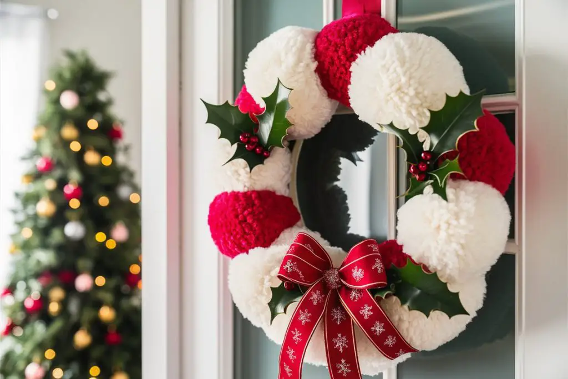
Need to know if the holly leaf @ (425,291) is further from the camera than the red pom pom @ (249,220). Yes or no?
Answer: no
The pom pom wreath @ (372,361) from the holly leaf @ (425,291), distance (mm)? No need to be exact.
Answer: 123
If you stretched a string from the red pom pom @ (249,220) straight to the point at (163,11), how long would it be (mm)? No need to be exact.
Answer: 407
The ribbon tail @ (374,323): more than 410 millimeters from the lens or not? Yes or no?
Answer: yes
